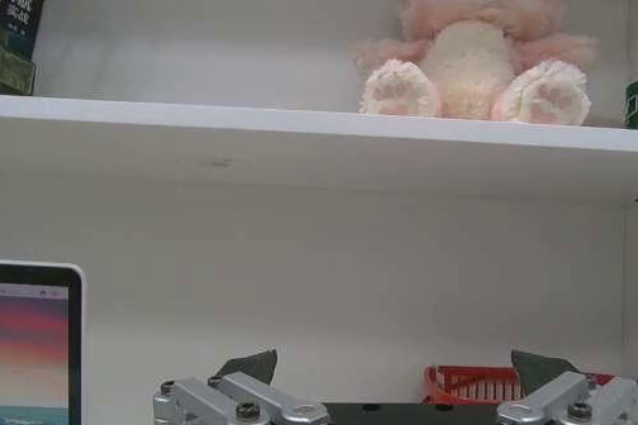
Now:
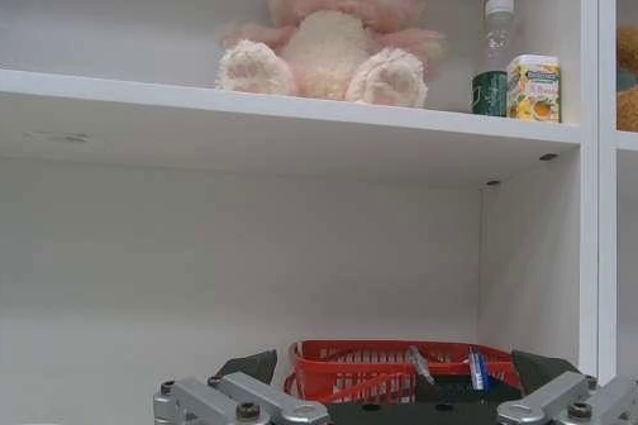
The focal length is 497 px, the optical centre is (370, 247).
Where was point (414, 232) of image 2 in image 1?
[550, 252]
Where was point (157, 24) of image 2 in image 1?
[288, 45]
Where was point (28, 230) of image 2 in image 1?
[170, 250]
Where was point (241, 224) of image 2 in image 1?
[369, 244]
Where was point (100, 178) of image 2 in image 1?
[235, 199]
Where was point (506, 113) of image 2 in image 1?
out of view
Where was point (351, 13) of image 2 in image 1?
[491, 22]
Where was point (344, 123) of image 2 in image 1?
[502, 145]
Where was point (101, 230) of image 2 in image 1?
[236, 250]
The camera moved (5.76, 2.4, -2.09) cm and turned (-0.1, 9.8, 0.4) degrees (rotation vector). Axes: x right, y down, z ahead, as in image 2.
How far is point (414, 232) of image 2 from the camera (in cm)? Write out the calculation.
In image 1: (550, 252)
Lens distortion: small
Corrected for the turn = (550, 252) rotated by (0.1, -9.8, -0.4) degrees = (459, 250)
Parallax in x = 459 - 414 = 45 px
Pixels from centre = 459 - 370 = 89 px
Depth = (focal length * move right - pixels from centre * move ahead) / parallax = (497 * 5.76 - 89 * (-2.09)) / 45 = (2862.72 - (-186.01)) / 45 = 3048.73 / 45 = 67.7 cm
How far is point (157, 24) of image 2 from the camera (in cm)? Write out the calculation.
In image 1: (288, 45)
Lens distortion: small
Corrected for the turn = (288, 45) rotated by (0.1, -9.8, -0.4) degrees = (196, 36)
Parallax in x = 196 - 157 = 39 px
Pixels from centre = 196 - 370 = -174 px
Depth = (focal length * move right - pixels from centre * move ahead) / parallax = (497 * 5.76 - (-174) * (-2.09)) / 39 = (2862.72 - 363.66) / 39 = 2499.06 / 39 = 64.1 cm
